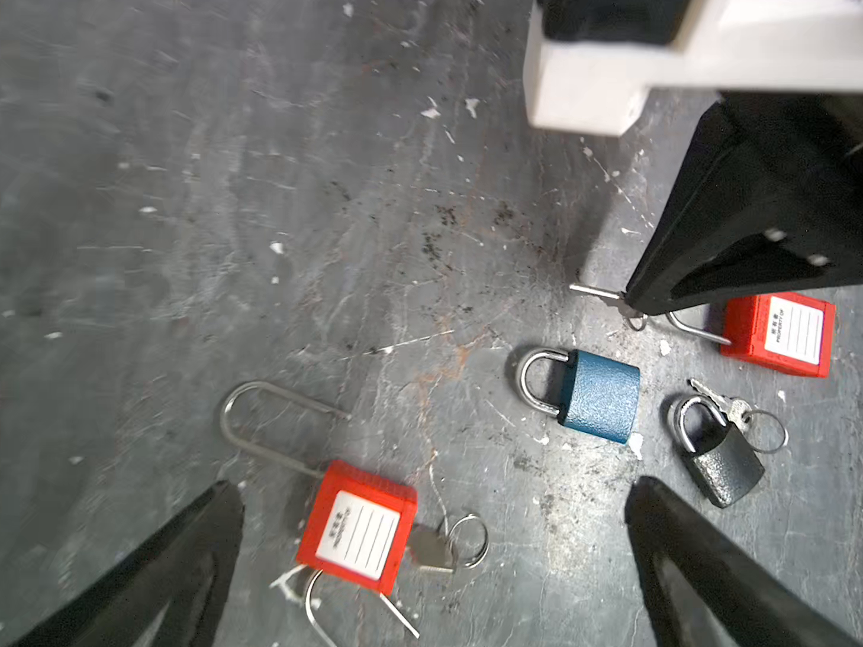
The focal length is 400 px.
(1) Relative to the lock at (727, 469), is the gripper positioned on the left or the right in this image?
Solution: Left
(2) If the robot moves its gripper to the left, does the gripper head away from the blue padlock? Yes or no?
Solution: Yes
